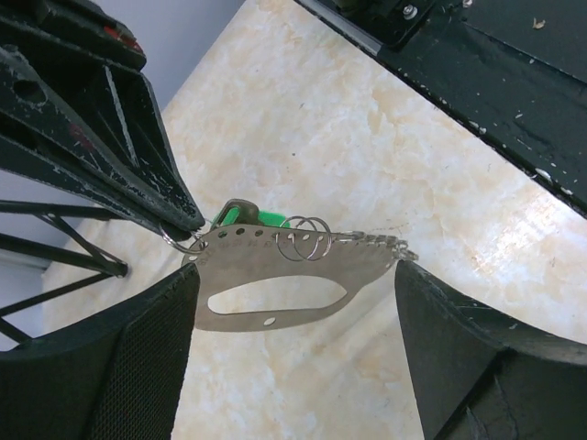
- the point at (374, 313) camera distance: 311 mm.
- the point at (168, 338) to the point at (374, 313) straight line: 227 mm.
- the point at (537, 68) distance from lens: 285 mm.
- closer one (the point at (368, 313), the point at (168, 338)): The point at (168, 338).
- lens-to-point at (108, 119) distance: 167 mm.
